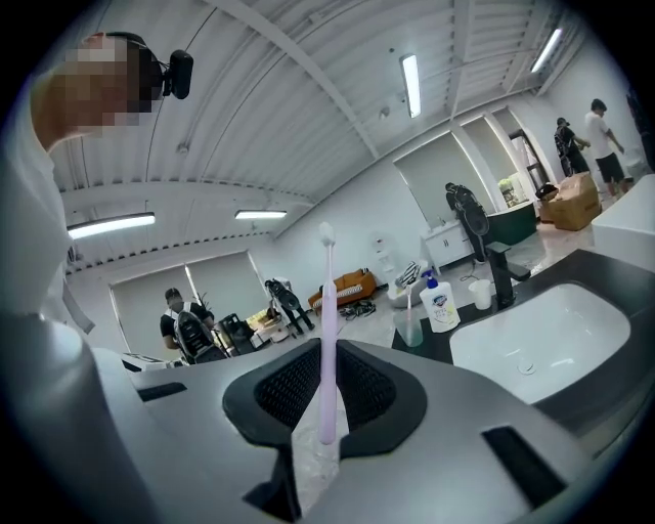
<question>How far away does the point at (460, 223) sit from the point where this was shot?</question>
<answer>approx. 2.13 m</answer>
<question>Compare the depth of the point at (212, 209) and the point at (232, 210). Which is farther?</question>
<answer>the point at (232, 210)</answer>
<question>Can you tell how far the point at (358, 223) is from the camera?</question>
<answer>approx. 3.50 m</answer>
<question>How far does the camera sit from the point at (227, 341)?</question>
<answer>approx. 2.61 m</answer>
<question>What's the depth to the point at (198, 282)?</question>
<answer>approx. 2.89 m</answer>
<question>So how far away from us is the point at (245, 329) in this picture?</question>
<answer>approx. 2.86 m</answer>
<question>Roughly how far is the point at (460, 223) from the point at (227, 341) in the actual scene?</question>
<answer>approx. 4.86 m</answer>
